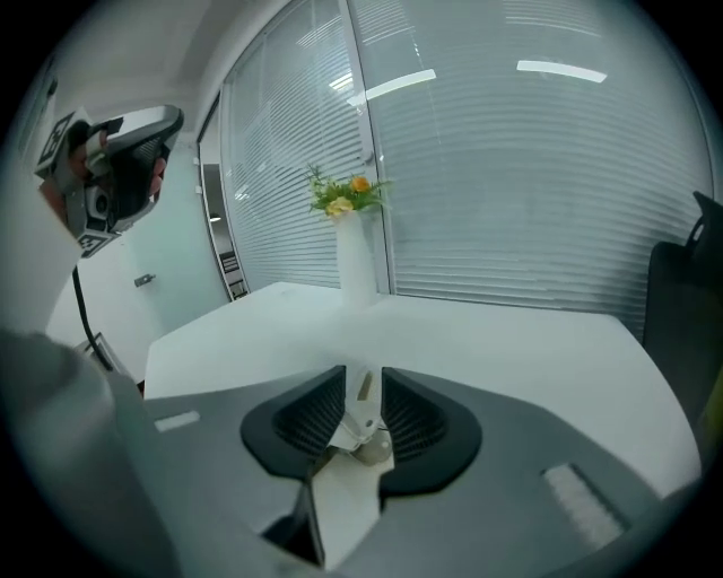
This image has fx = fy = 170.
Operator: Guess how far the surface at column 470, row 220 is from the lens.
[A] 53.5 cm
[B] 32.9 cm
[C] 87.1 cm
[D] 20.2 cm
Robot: [B]
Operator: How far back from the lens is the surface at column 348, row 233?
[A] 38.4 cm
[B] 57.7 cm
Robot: [A]
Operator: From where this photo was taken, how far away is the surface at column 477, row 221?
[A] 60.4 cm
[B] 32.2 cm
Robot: [B]
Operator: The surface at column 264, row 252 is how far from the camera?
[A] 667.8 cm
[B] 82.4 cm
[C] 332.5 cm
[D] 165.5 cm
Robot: [B]
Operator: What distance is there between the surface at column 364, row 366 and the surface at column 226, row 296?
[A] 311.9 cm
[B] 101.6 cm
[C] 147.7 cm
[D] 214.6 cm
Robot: [D]
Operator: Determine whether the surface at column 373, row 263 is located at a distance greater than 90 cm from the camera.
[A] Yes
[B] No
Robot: [B]
